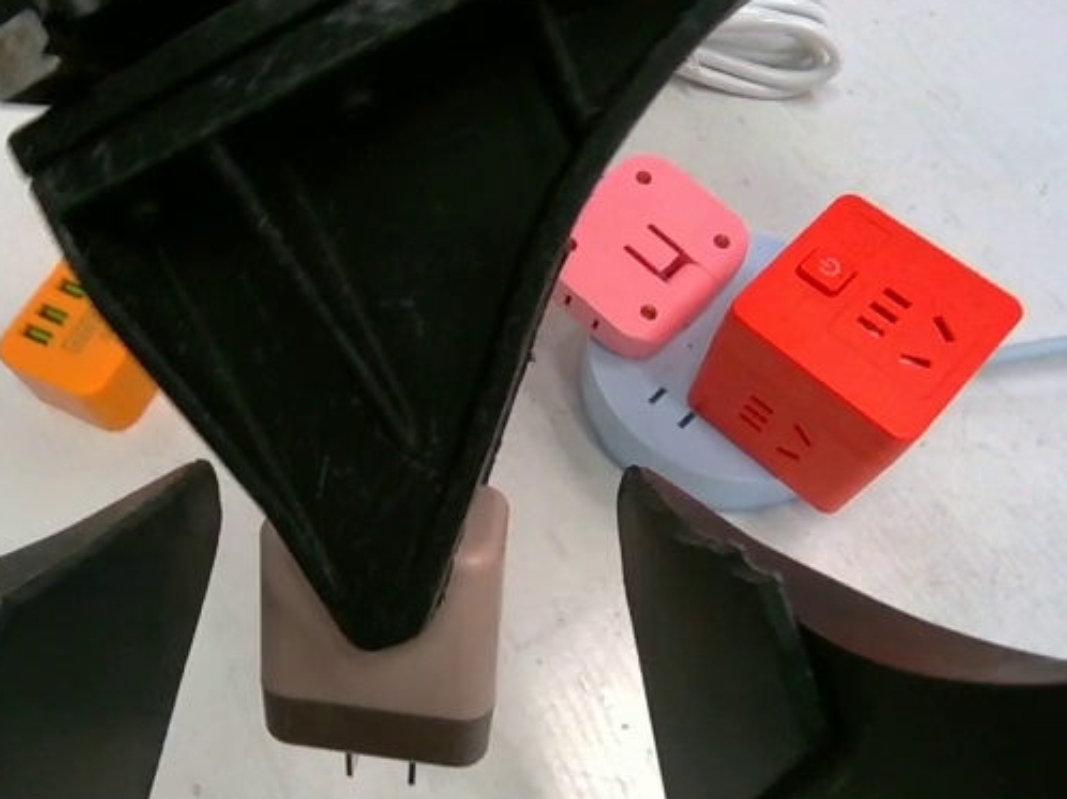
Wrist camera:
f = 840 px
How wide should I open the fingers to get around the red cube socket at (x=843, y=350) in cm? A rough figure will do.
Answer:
8 centimeters
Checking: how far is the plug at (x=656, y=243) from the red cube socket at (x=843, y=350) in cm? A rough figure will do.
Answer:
9 centimeters
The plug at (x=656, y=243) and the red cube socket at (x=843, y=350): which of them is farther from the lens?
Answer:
the plug
